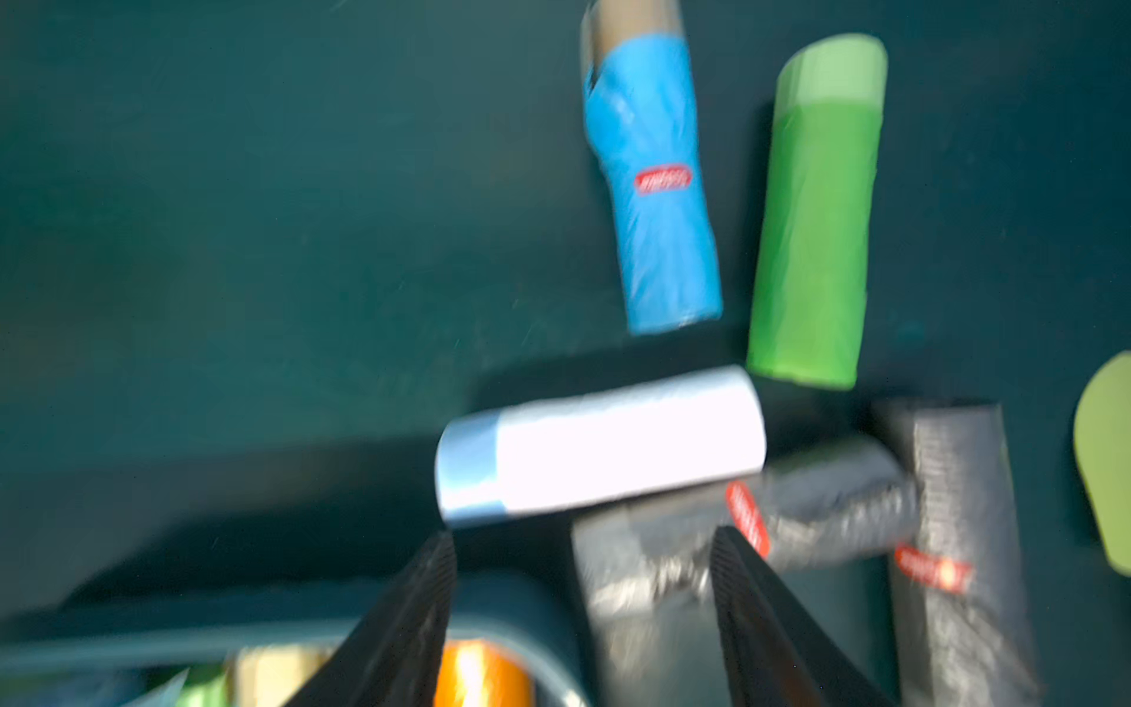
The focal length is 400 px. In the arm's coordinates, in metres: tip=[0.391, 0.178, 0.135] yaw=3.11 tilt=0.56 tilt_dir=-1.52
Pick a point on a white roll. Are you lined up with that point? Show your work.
White roll: at (548, 455)
Spot straight below the gripper: (583, 477)
Error right in the picture ≈ -0.016 m
Error up in the picture ≈ 0.009 m
Picture right, in the arm's axes = (cos(yaw), sin(yaw)) = (cos(3.11), sin(3.11)) = (-1.000, 0.032)
Picture up, in the arm's axes = (-sin(yaw), cos(yaw)) = (-0.032, -1.000)
Move = error right × picture right + error up × picture up = -0.016 × (-1.000, 0.032) + 0.009 × (-0.032, -1.000) = (0.016, -0.010) m
Goal = tip + move = (0.391, 0.178) + (0.016, -0.010) = (0.407, 0.168) m
Distance to move = √(0.016² + (-0.010)²) = 0.019 m
Lined up (within 0.02 m)? 0.019 < 0.02, so yes
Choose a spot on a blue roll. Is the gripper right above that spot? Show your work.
Blue roll: at (642, 126)
Spot straight below the gripper: (583, 477)
Error right in the picture ≈ 0.026 m
Error up in the picture ≈ 0.148 m
Picture right, in the arm's axes = (cos(yaw), sin(yaw)) = (cos(3.11), sin(3.11)) = (-1.000, 0.032)
Picture up, in the arm's axes = (-sin(yaw), cos(yaw)) = (-0.032, -1.000)
Move = error right × picture right + error up × picture up = 0.026 × (-1.000, 0.032) + 0.148 × (-0.032, -1.000) = (-0.031, -0.147) m
Goal = tip + move = (0.391, 0.178) + (-0.031, -0.147) = (0.360, 0.031) m
Distance to move = √((-0.031)² + (-0.147)²) = 0.150 m
Lined up (within 0.02 m)? 0.150 ≥ 0.02, so no
